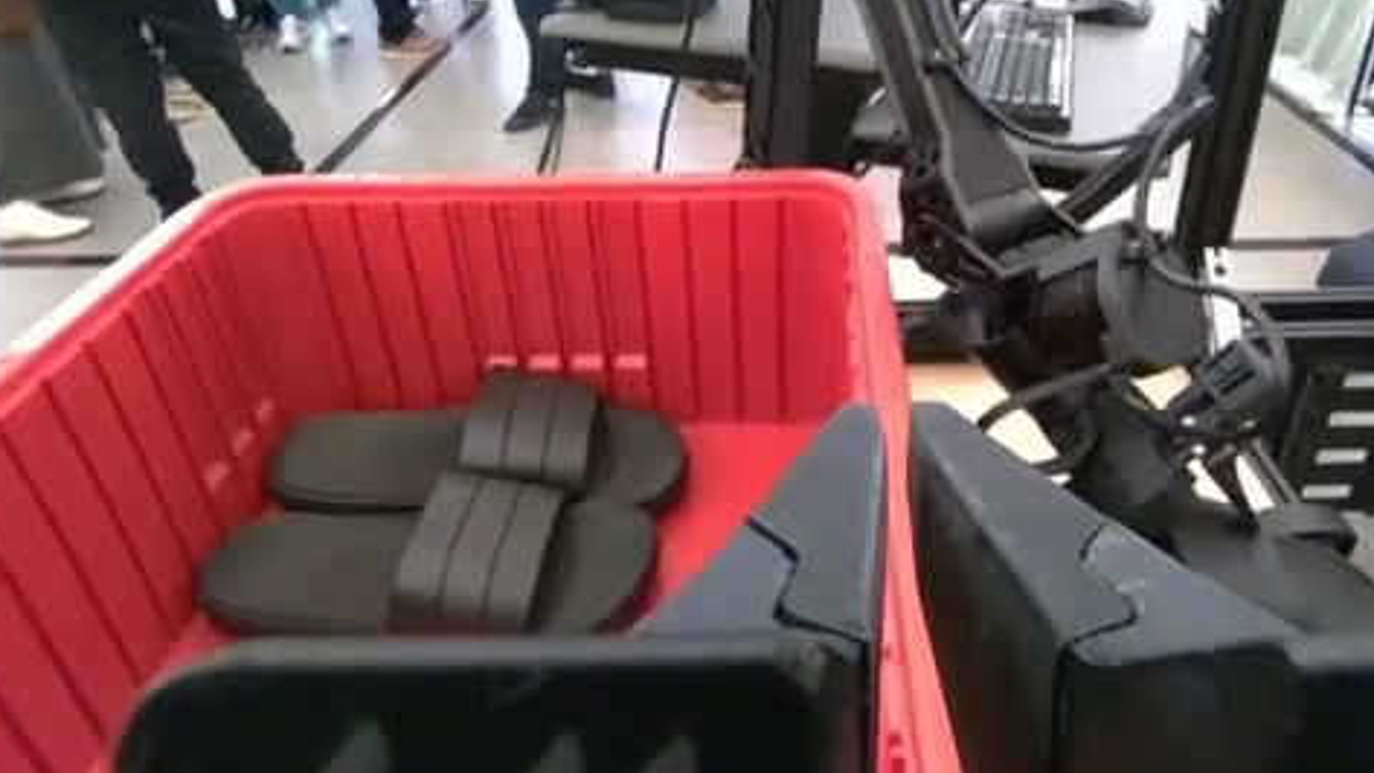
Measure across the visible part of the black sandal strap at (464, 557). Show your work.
Physical span ≈ 7.7 cm
Edge pixels: (411, 543), (543, 579)
Span in the image = sqrt((543 - 411)^2 + (579 - 543)^2) = 137 px
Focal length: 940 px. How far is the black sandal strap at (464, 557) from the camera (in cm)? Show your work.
Distance = focal length * physical span / span in the image = 940 * 7.7 / 137 = 52.8 cm
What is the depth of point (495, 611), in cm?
51.0
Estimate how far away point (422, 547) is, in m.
0.527
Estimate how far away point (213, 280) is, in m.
0.576
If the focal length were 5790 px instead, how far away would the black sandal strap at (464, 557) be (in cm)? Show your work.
Distance = focal length * physical span / span in the image = 5790 * 7.7 / 137 = 325.4 cm
